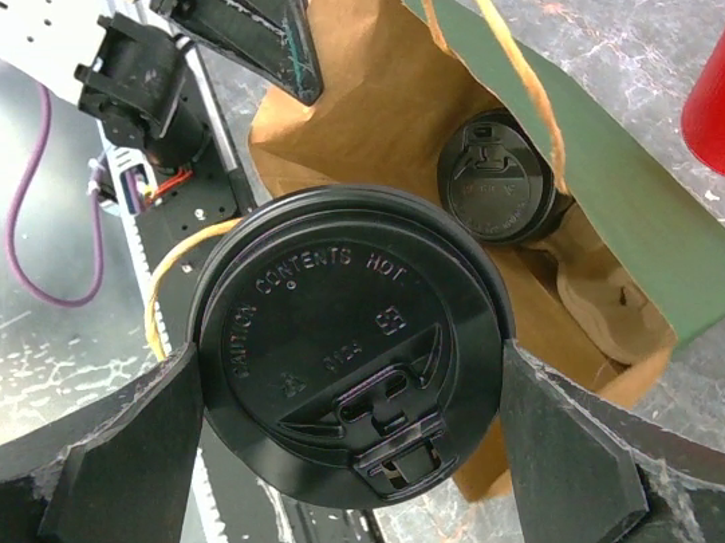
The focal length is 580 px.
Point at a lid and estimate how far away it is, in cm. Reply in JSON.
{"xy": [351, 318], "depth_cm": 14.2}
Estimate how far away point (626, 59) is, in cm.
51.5
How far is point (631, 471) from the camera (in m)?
0.076
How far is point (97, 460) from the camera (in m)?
0.083
